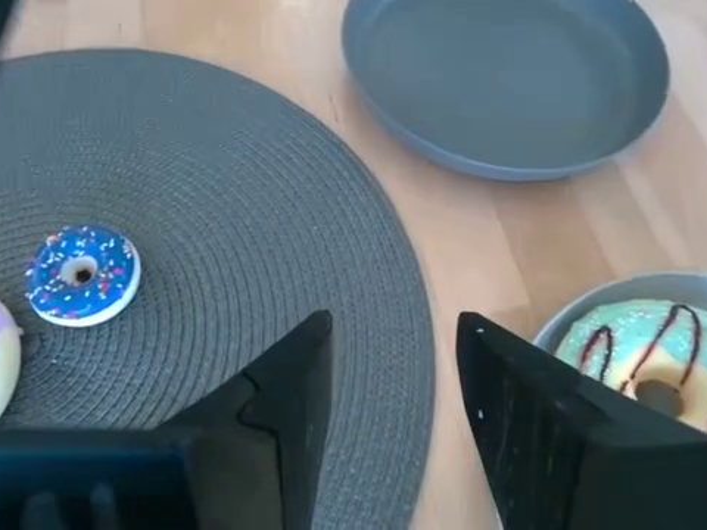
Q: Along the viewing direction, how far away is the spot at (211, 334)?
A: Measured from the camera, the spot at (211, 334) is 21.7 centimetres away.
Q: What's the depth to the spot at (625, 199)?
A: From where the picture was taken, the spot at (625, 199) is about 26.0 centimetres away.
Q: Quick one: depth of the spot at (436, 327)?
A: The camera sees the spot at (436, 327) at a depth of 22.4 centimetres.
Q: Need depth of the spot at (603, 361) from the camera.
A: The distance between the lens and the spot at (603, 361) is 18.8 centimetres.
